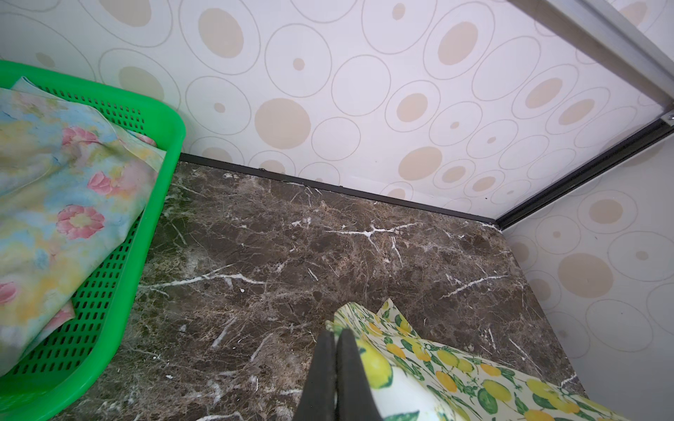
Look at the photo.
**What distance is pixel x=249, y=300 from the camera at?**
Roughly 36 cm.

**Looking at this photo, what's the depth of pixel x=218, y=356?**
Close to 31 cm.

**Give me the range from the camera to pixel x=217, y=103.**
It's 41 cm away.

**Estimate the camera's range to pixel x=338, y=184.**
The camera is 60 cm from pixel x=338, y=184.

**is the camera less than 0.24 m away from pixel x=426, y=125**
No.

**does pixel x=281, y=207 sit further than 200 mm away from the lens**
Yes.

